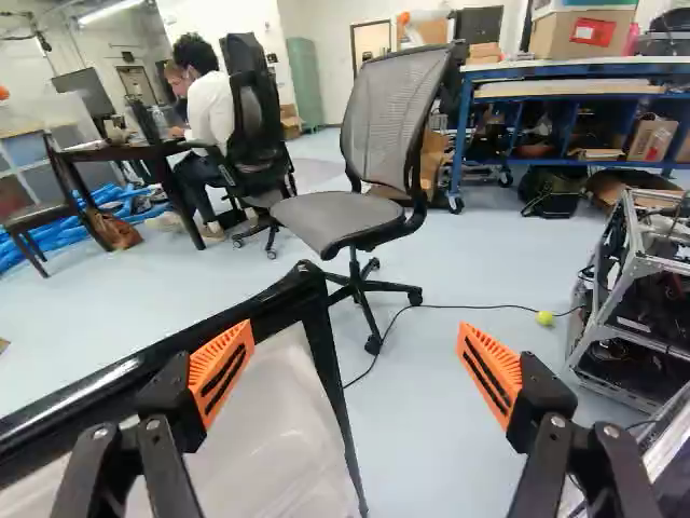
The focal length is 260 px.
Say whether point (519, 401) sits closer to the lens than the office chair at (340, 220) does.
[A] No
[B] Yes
[B] Yes
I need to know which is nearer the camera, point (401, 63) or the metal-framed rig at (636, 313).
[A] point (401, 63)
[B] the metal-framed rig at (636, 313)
[B] the metal-framed rig at (636, 313)
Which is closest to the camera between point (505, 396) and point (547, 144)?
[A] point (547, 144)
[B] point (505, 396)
[B] point (505, 396)
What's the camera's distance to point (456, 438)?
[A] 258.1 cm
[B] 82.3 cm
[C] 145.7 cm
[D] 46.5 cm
[B] 82.3 cm
